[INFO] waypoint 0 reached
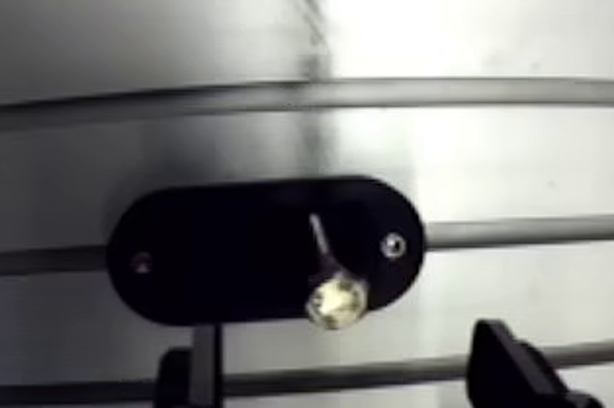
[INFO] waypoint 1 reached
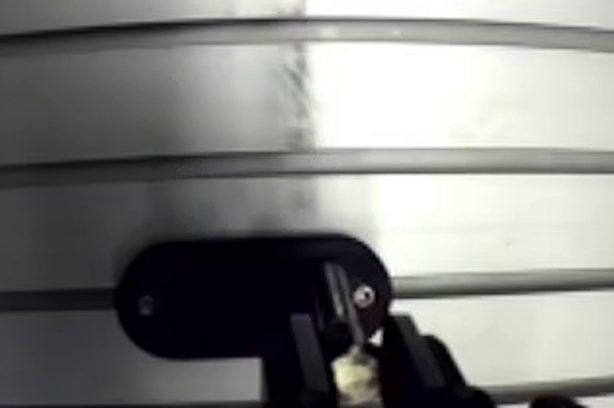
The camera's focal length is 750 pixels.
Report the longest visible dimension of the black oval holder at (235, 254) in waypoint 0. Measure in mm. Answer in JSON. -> {"estimate_mm": 105}
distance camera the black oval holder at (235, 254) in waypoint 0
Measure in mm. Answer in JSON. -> {"estimate_mm": 242}
